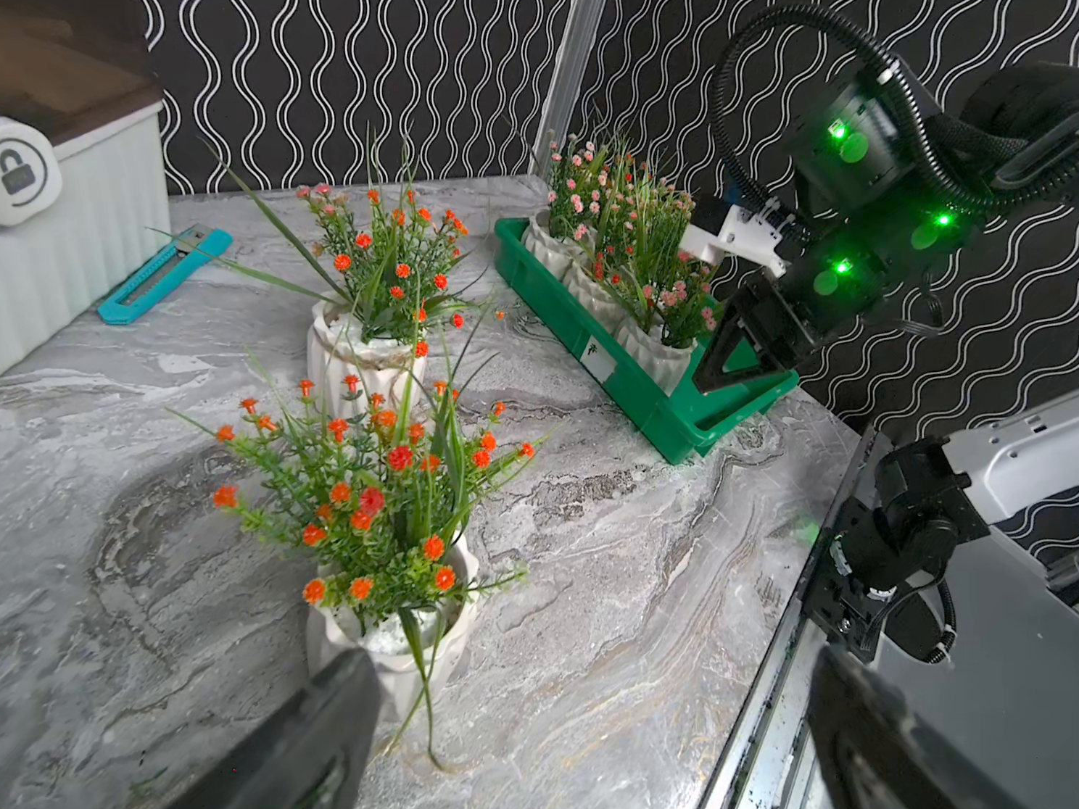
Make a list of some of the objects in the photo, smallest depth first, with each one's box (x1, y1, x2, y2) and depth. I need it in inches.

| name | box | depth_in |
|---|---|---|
| orange flower potted plant | [182, 379, 536, 757] | 7.1 |
| orange flower potted plant | [220, 173, 468, 418] | 13.9 |
| teal utility knife | [97, 225, 233, 325] | 17.9 |
| green plastic tray | [495, 218, 798, 464] | 19.8 |
| pink flower potted plant | [615, 262, 716, 396] | 20.9 |
| pink flower potted plant | [522, 135, 610, 280] | 24.2 |

